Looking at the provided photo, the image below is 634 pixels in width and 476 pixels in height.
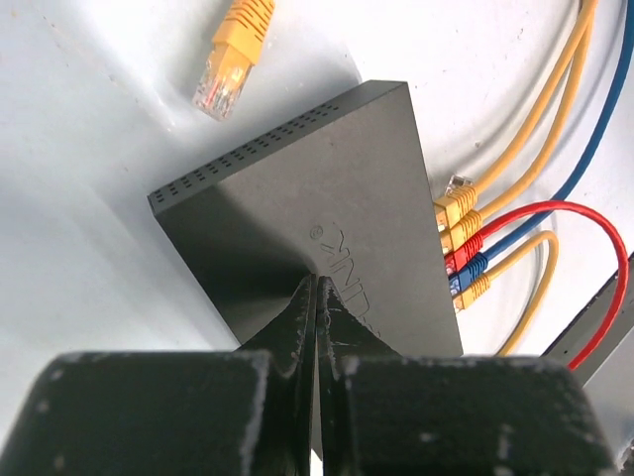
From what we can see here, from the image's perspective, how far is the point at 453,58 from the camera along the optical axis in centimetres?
18.2

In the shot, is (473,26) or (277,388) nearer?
(277,388)

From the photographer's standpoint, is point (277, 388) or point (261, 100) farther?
point (261, 100)

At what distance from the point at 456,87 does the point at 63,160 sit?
0.557 ft

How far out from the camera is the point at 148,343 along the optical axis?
152 mm

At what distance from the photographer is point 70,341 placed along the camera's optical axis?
0.136m

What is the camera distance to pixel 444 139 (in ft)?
0.645

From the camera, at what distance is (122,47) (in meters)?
0.115

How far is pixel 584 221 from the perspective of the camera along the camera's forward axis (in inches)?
12.00

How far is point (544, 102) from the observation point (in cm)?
21.4

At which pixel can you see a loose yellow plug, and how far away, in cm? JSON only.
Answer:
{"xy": [233, 59], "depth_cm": 12.1}

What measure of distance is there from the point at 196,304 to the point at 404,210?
93mm

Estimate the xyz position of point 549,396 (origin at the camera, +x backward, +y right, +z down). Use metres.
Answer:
(-0.032, 0.019, 0.013)

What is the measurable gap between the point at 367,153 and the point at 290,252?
45 millimetres

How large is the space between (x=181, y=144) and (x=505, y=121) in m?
0.177

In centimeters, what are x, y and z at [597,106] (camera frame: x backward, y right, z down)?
(-25.9, 18.8, -9.1)

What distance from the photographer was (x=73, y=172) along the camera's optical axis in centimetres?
12.0
